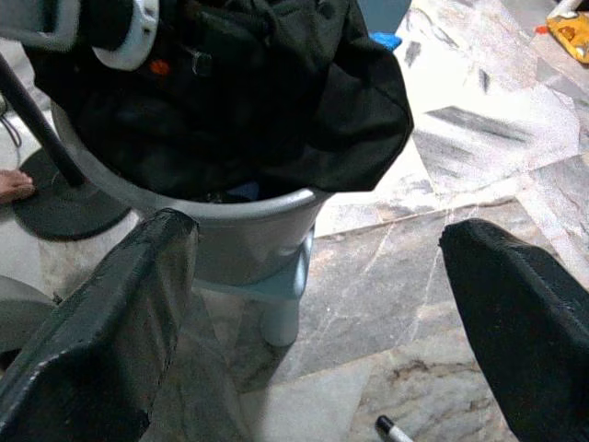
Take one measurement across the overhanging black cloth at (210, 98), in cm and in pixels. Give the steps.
Physical size ≈ 29.2 cm
Opposite edges: (60, 105), (404, 91)
Size in pixels = √((404 - 60)² + (105 - 91)²) = 344 px
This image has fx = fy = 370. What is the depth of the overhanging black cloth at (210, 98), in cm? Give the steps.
Depth = focal length × physical size / size in pixels = 370 × 29.2 / 344 = 31.4 cm
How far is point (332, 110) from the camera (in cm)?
31.8
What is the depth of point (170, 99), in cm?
28.6
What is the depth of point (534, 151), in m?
1.12
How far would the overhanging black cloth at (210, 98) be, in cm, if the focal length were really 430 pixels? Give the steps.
Depth = focal length × physical size / size in pixels = 430 × 29.2 / 344 = 36.5 cm
